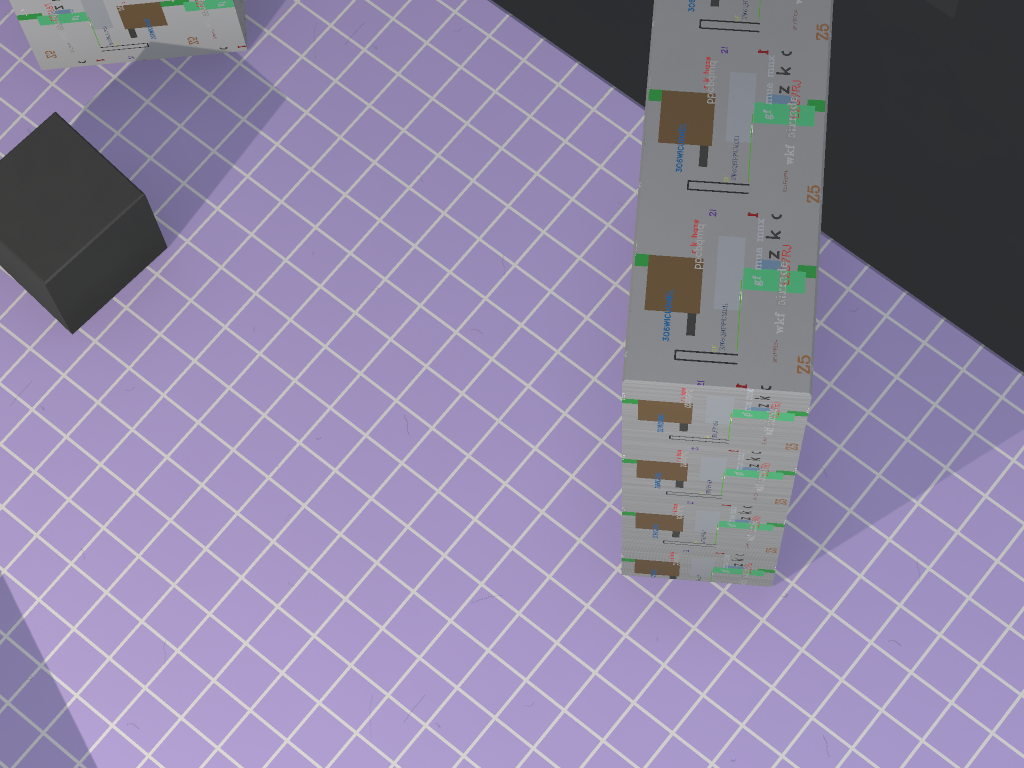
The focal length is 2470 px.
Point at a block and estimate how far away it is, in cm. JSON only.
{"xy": [71, 223], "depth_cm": 95.6}
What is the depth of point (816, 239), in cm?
76.9
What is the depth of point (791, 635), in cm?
94.1
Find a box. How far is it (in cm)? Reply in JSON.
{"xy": [723, 285], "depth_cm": 76.5}
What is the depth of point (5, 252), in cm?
96.5
